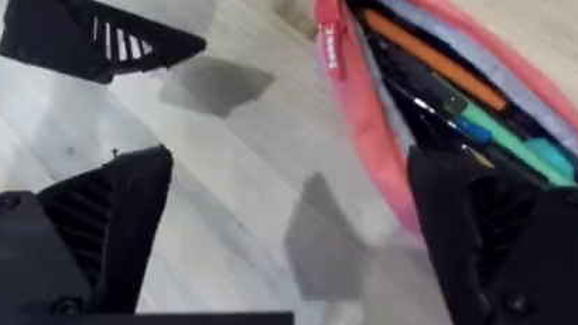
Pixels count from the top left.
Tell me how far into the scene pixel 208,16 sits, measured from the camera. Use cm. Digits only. 41.3
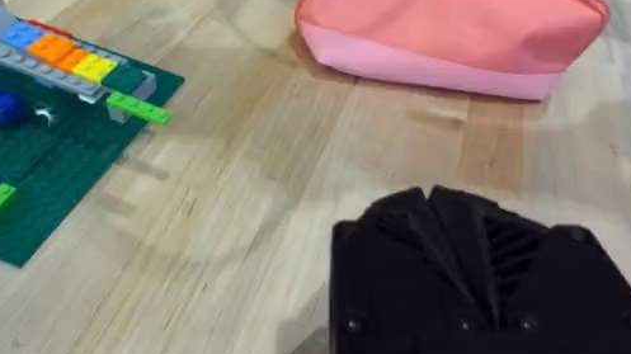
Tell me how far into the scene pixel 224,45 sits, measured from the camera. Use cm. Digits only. 36.2
